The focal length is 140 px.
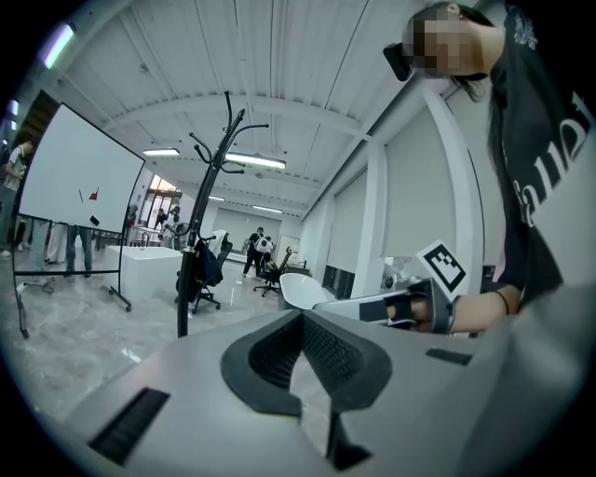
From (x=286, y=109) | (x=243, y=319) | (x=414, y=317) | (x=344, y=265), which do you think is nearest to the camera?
(x=414, y=317)

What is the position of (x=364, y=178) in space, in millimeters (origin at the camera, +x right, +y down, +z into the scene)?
(1054, -992, 2108)

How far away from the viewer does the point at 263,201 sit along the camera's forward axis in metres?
4.704

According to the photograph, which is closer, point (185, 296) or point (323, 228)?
point (185, 296)

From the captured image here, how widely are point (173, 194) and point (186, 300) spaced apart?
224.93 inches

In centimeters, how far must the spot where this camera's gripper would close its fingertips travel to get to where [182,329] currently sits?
74.8

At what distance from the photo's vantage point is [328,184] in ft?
11.073

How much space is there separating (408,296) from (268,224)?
15.768 feet

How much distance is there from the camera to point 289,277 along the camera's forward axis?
2.422m

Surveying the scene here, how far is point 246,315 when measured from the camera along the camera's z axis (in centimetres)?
189.2

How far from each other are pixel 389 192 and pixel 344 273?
1518 millimetres

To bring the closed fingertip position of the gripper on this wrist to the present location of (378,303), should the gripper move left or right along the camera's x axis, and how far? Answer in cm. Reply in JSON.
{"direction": "right", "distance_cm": 7.1}

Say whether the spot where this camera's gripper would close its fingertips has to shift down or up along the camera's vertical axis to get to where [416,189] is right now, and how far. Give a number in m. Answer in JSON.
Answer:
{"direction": "up", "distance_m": 0.476}

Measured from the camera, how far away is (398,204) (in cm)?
120.6

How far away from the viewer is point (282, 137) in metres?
2.159

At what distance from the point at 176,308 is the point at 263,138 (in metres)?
3.036

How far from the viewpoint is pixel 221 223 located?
455.0 cm

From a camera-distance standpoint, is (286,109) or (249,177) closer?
(286,109)

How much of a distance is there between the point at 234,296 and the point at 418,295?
2950 millimetres

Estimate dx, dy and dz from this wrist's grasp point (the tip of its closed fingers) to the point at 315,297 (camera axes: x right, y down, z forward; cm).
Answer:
(22.2, 88.4, 200.9)

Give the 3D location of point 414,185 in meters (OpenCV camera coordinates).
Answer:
(1.008, -0.465, 1.002)

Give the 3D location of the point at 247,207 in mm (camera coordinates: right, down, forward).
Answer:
(-1861, -1087, 4676)

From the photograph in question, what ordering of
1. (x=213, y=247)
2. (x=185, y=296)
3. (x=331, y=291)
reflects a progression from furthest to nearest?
(x=331, y=291) → (x=213, y=247) → (x=185, y=296)

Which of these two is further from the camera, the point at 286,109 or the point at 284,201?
the point at 284,201

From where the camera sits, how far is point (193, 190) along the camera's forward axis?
165.31 inches

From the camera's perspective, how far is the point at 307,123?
70.24 inches

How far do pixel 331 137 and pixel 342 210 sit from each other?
1.418 metres
